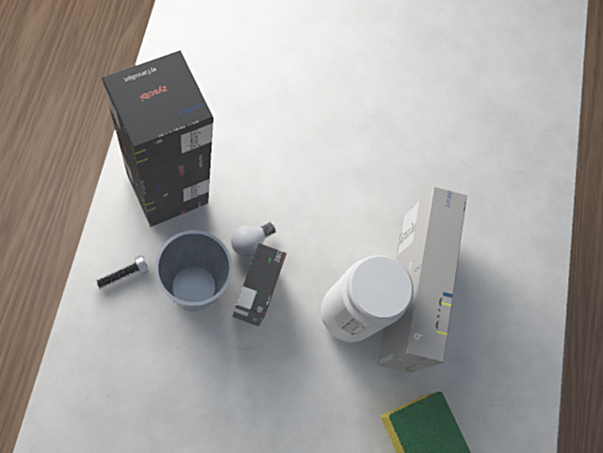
> Tell me the distance from the viewpoint to the bulb near (251, 238). Measure in centimeters.
Around 67.9 centimetres
> So how far away from us is the jar near (366, 298) in this picture? Measure in centimeters.
Around 57.7 centimetres
> Check which of the bolt near (123, 272) and the surface at (366, 114) is farther from the camera.
The surface at (366, 114)
